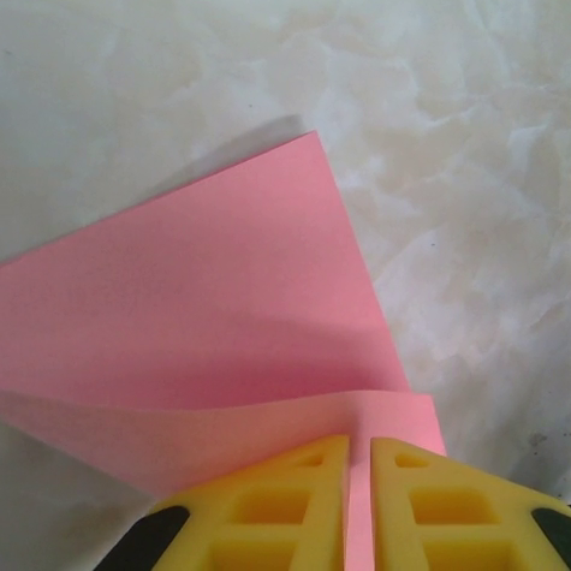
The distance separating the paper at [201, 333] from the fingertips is 1.6 inches.
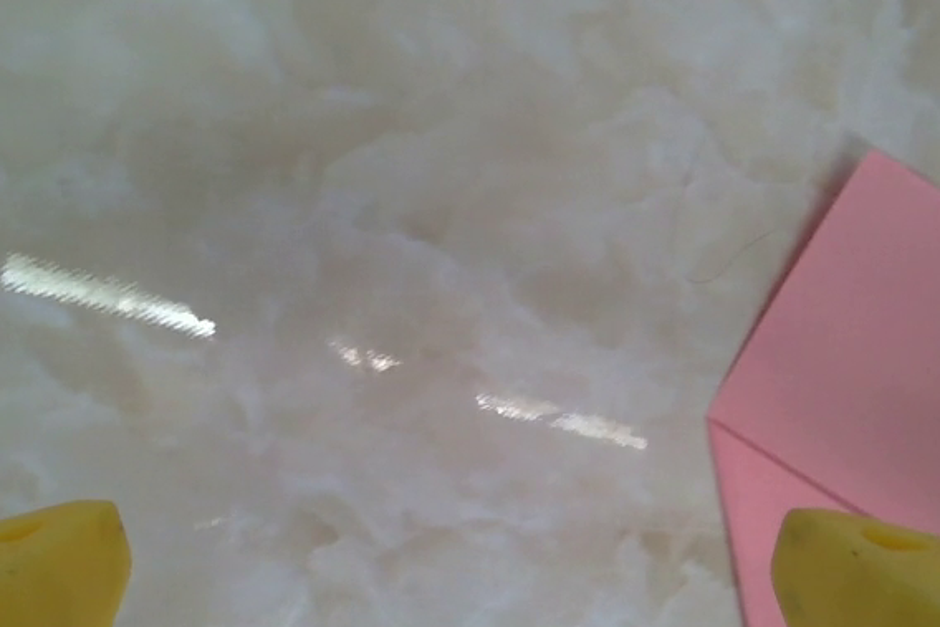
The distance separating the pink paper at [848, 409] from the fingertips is 6.5 inches.
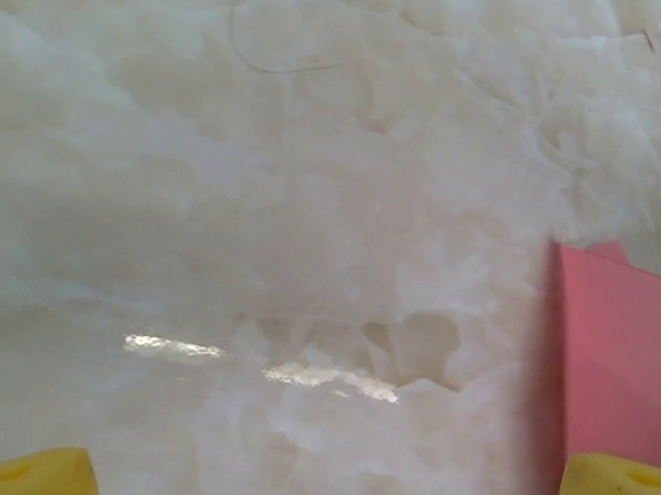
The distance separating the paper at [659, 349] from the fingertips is 6.7 inches.
